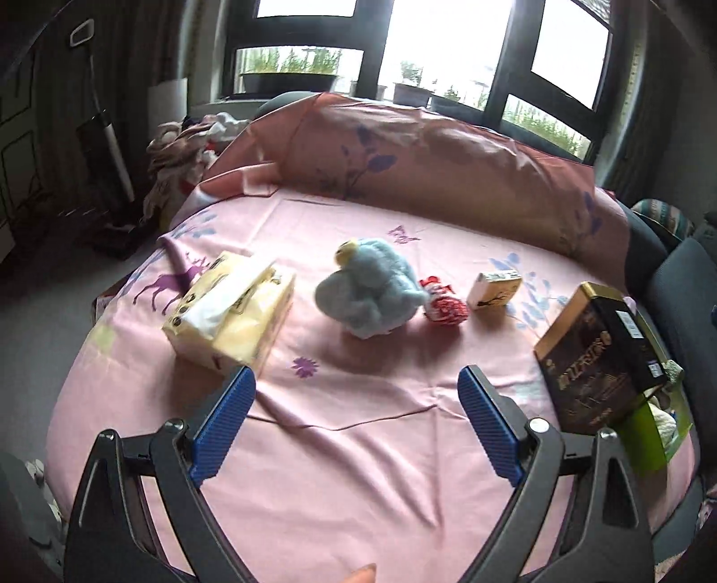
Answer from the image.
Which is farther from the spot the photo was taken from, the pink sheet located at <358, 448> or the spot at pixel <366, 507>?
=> The pink sheet located at <358, 448>, I'd say.
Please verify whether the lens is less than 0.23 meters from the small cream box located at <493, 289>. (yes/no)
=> no
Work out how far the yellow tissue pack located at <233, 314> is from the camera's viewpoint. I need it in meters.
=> Maybe 0.216 meters.
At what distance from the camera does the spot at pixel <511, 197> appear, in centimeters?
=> Close to 52.6 centimeters.
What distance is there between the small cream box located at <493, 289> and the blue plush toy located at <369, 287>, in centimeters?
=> Somewhere around 17.4 centimeters.
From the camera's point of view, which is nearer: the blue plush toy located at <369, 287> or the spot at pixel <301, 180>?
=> Should be the blue plush toy located at <369, 287>.
